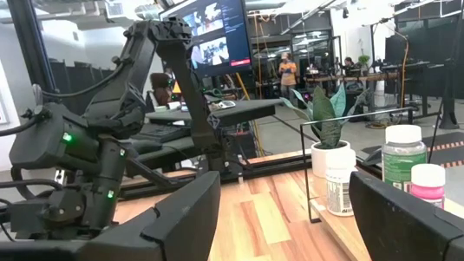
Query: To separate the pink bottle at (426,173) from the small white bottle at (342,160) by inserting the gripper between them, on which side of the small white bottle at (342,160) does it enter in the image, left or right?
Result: right
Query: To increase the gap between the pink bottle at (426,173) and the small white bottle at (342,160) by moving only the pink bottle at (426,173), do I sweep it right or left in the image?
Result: right
